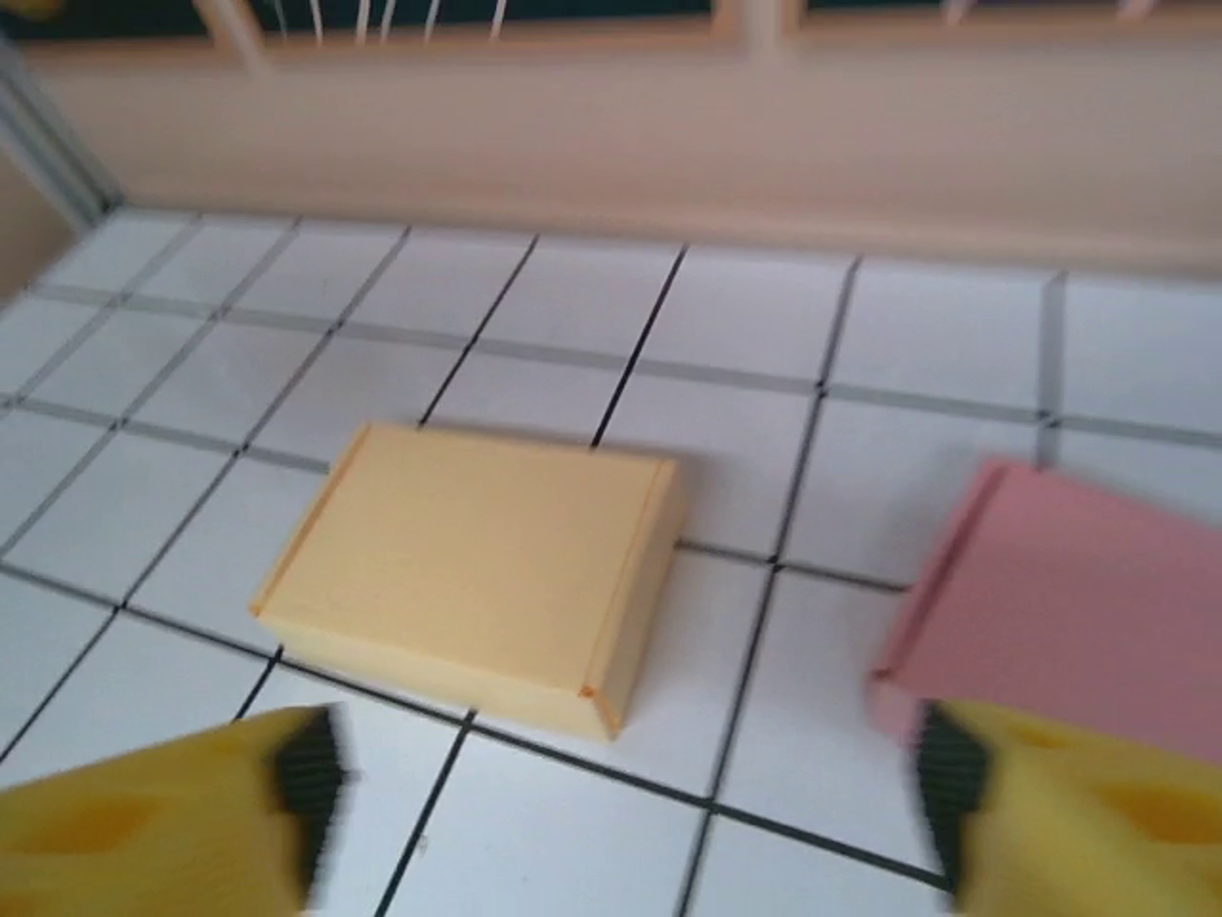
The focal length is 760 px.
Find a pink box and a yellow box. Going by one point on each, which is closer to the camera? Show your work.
Pink box: at (1066, 600), depth ≈ 24.0 cm
Yellow box: at (482, 572), depth ≈ 29.0 cm
Compare the depths: 24.0 < 29.0
Closer to the camera: pink box
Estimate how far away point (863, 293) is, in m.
0.402
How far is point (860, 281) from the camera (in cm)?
40.7
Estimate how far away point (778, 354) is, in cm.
38.6
